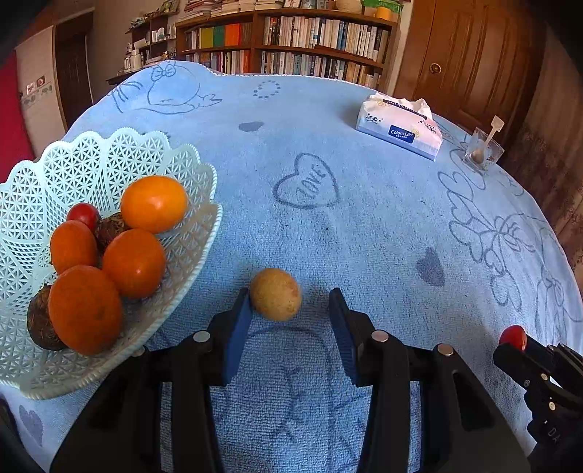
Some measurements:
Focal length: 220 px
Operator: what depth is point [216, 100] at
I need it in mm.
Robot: Around 315 mm.
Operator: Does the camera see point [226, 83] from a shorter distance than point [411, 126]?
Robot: No.
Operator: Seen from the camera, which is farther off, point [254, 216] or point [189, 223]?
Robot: Point [254, 216].
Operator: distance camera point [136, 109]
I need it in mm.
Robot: Around 218 mm.
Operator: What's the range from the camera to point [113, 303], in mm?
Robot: Around 76 mm.
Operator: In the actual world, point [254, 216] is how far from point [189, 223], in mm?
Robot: Around 53 mm.
